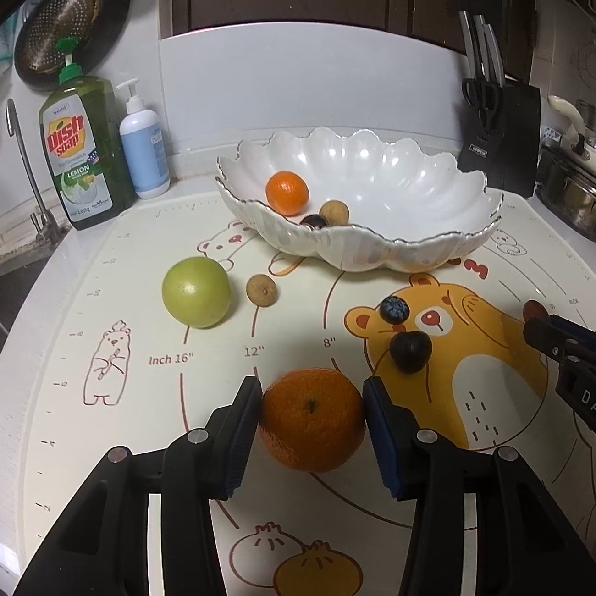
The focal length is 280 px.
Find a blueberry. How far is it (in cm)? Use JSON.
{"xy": [394, 307], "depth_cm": 19.1}
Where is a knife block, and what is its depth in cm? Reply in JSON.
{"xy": [503, 138], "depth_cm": 31.0}
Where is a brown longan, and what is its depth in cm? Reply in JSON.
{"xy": [334, 212], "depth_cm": 24.9}
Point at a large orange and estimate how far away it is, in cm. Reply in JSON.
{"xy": [313, 420], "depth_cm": 9.8}
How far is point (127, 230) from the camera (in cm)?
28.7
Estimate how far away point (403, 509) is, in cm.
11.5
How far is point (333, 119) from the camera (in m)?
0.380
